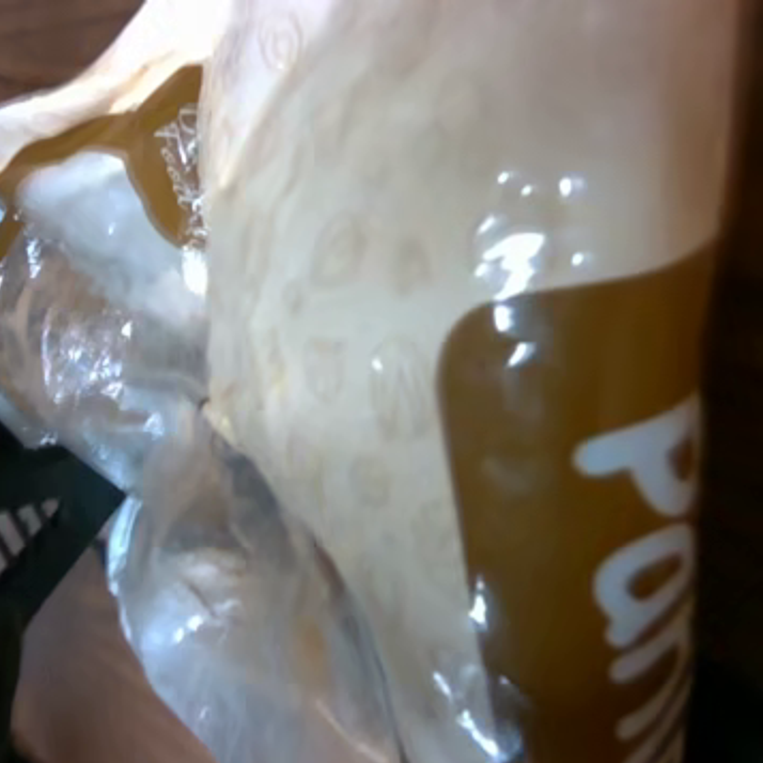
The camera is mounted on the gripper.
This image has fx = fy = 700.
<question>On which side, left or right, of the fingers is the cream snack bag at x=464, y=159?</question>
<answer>right</answer>
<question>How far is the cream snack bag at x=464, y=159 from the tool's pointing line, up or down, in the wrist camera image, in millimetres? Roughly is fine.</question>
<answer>64 millimeters up</answer>
